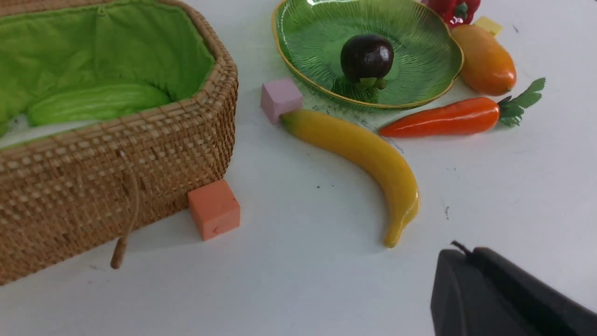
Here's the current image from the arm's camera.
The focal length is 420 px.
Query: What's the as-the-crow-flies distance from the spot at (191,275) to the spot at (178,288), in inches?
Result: Approx. 0.6 in.
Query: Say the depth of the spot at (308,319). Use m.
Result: Approx. 0.359 m.
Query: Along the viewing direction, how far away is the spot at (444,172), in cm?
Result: Approx. 49.4 cm.
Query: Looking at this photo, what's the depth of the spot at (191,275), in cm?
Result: Approx. 36.3 cm.
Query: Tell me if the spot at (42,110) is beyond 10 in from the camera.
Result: Yep.
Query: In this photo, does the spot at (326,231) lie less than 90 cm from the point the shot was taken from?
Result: Yep.
